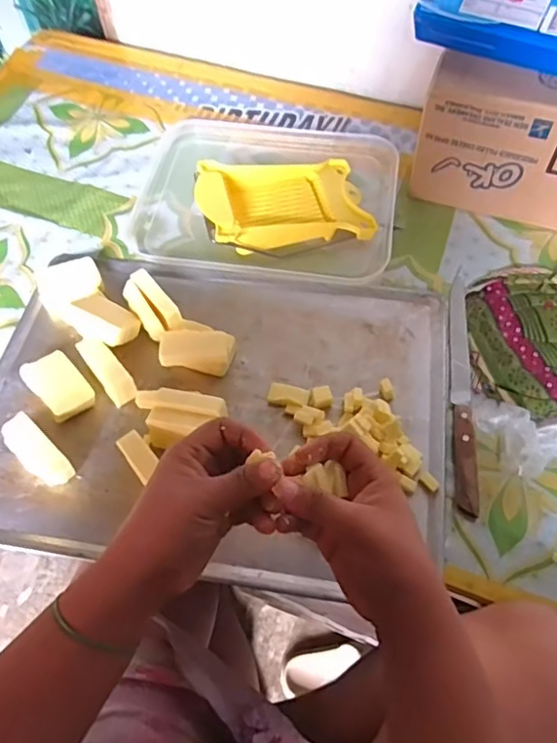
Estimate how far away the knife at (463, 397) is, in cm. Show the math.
Edge pixels: (457, 274), (466, 517)
Real size across the view ~ 24.2 cm
Size in pixels = sqrt((466 - 457)**2 + (517 - 274)**2) = 243 px
Focal length ~ 560 px
Depth = focal length * real size / size in pixels = 560 * 24.2 / 243 = 55.8 cm
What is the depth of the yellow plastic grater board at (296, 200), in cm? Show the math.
Edge pixels: (196, 206), (360, 204)
Real size across the view ~ 19.2 cm
Size in pixels = sqrt((360 - 196)**2 + (206 - 204)**2) = 164 px
Depth = focal length * real size / size in pixels = 560 * 19.2 / 164 = 65.6 cm
